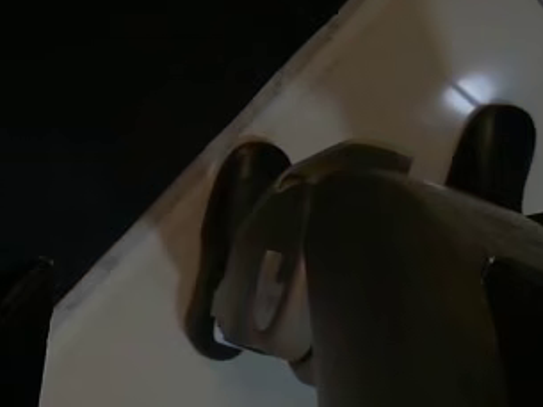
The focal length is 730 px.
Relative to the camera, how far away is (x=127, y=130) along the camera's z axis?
0.62m

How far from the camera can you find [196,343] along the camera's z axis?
0.67 metres

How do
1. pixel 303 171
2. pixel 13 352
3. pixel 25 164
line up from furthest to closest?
pixel 25 164, pixel 303 171, pixel 13 352

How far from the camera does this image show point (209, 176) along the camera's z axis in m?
0.64

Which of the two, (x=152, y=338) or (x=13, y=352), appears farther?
(x=152, y=338)

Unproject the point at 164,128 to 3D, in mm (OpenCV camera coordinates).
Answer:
(-92, -64, 622)

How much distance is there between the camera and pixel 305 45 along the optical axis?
24.80 inches

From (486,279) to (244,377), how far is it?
593 millimetres

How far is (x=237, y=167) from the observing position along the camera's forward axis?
629mm

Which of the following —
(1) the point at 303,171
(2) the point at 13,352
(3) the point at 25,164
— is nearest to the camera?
(2) the point at 13,352

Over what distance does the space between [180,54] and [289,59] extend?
0.09 m

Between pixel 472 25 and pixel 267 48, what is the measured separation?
0.18 m

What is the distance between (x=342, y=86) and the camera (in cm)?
64.2

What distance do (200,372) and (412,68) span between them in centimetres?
33.7

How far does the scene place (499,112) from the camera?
0.66 m

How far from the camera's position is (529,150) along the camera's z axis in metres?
0.67

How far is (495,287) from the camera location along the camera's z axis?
11.0 cm

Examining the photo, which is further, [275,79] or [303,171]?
[275,79]

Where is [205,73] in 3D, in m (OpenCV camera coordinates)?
(-0.057, -0.111, 0.619)

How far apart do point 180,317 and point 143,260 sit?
0.06 m

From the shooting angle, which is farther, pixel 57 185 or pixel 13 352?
pixel 57 185

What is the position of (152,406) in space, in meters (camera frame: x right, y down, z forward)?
(-0.111, 0.190, 0.669)

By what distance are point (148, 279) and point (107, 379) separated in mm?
101
